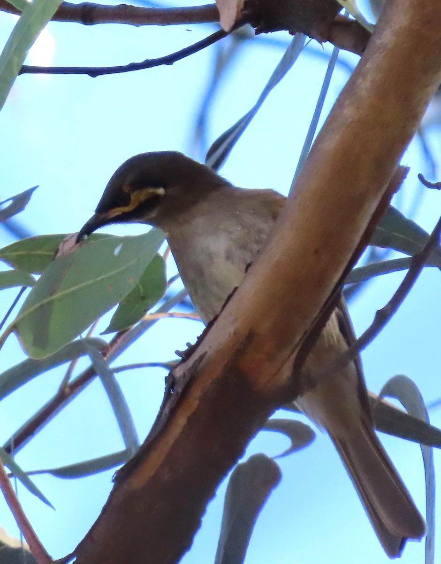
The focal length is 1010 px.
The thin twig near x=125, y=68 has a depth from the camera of thirty-one centimetres.
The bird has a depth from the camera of thirty-five centimetres.
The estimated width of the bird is five centimetres.
